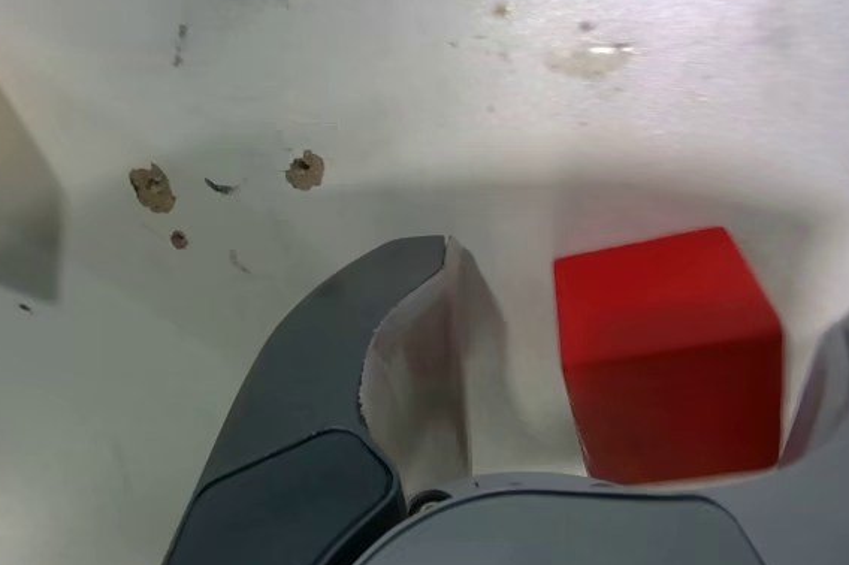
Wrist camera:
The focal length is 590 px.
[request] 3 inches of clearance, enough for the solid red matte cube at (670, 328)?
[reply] yep
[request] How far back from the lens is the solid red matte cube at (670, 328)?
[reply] 11.0 centimeters
